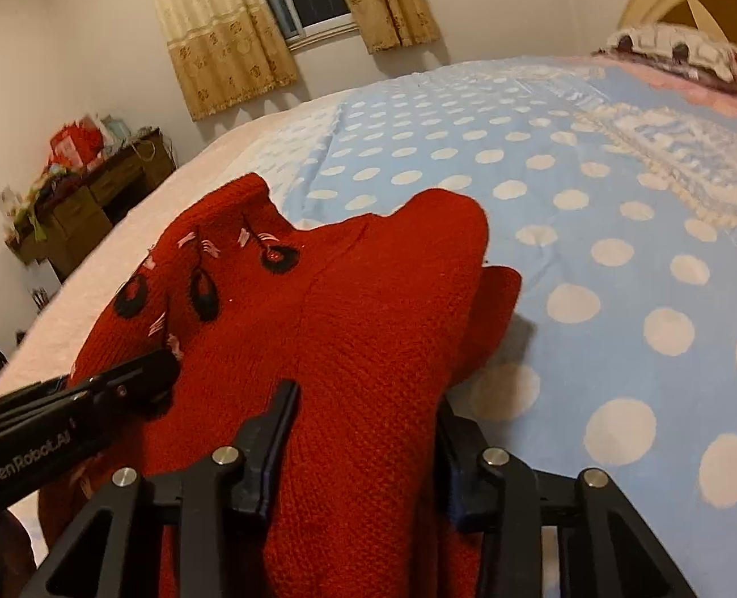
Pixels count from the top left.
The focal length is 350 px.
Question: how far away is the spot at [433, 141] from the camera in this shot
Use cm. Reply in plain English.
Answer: The camera sees the spot at [433, 141] at a depth of 40.1 centimeters.

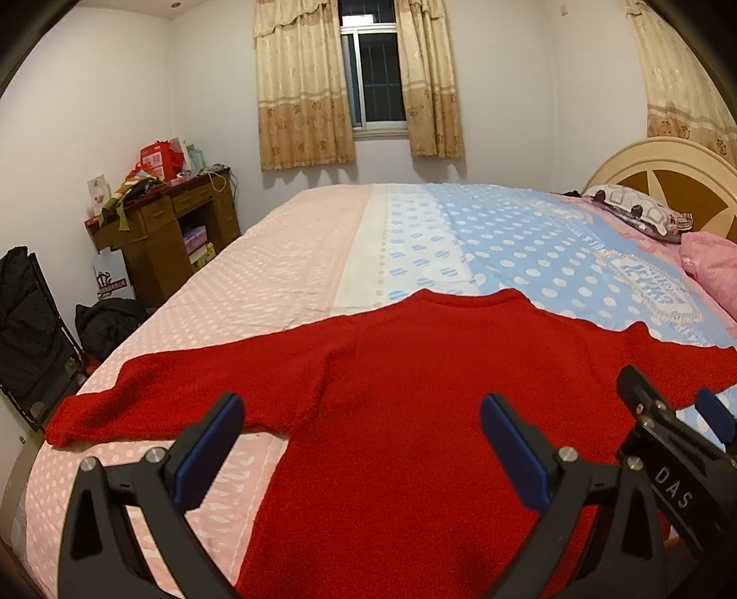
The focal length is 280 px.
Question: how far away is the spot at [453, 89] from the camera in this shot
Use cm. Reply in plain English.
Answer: The camera sees the spot at [453, 89] at a depth of 153.3 centimeters.

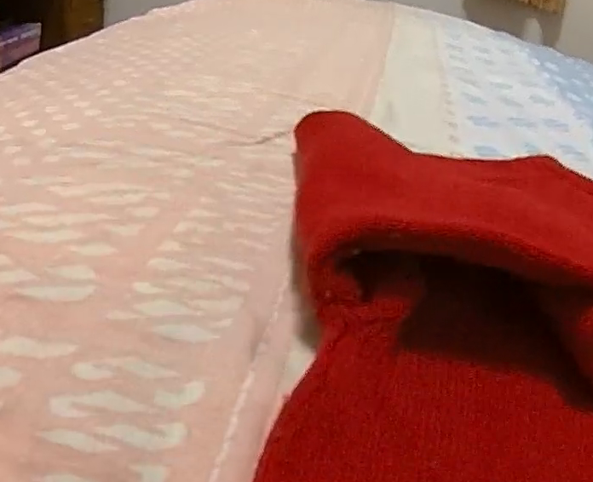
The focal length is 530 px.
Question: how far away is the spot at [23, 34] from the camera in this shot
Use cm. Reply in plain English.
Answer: The camera sees the spot at [23, 34] at a depth of 171.5 centimeters.

